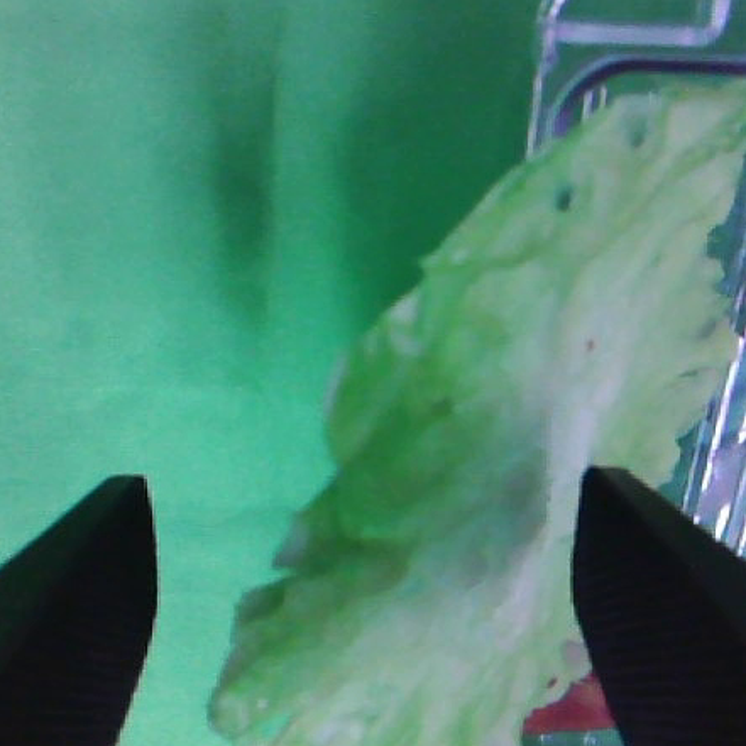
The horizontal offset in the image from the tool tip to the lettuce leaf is 0.6 cm to the right.
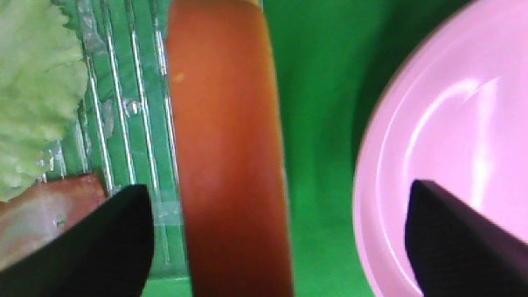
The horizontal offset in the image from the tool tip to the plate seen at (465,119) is 9.1 cm to the right.
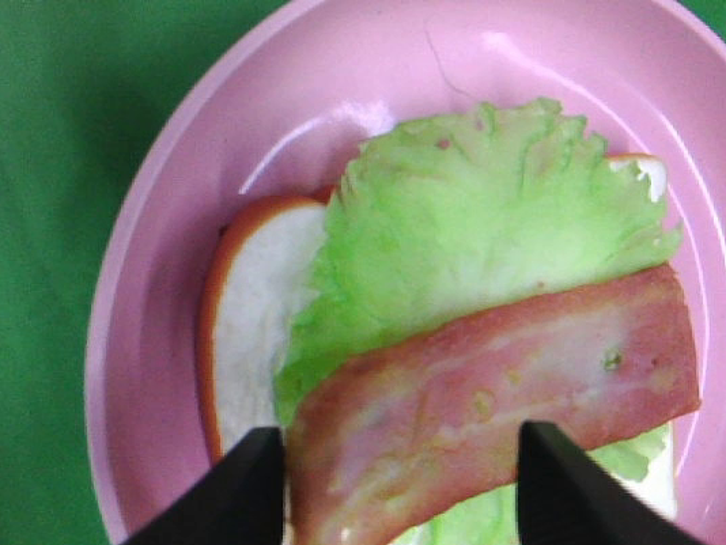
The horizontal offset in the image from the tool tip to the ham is 0.3 cm to the right.
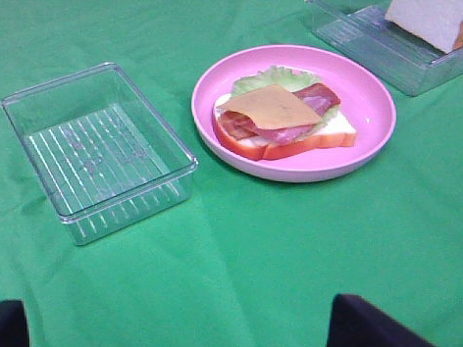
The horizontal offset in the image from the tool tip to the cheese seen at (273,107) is 10.7 cm to the right.
